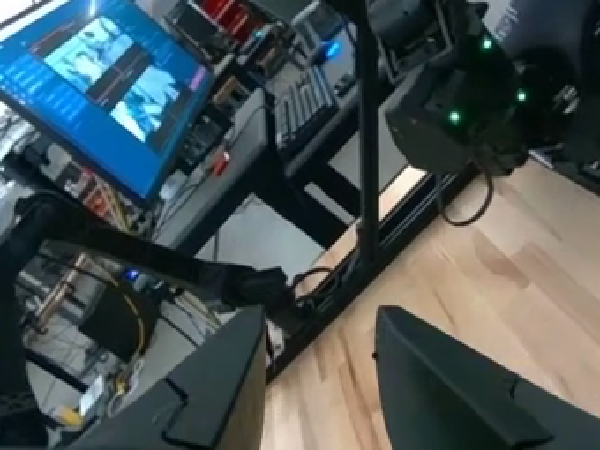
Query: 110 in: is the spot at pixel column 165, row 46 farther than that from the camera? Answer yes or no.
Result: no
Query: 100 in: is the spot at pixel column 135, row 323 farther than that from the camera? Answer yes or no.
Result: yes
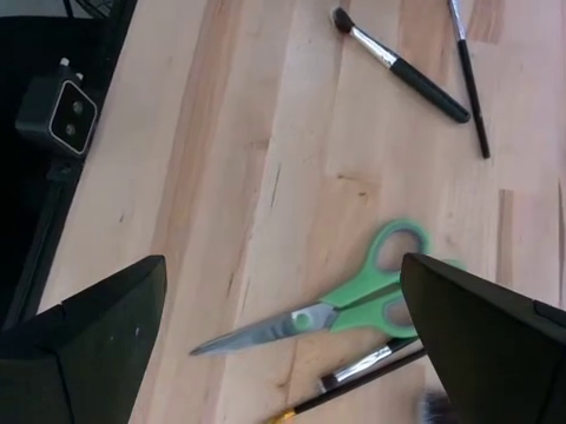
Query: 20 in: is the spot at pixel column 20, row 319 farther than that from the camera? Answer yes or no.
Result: no
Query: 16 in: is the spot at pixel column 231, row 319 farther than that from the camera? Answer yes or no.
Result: no
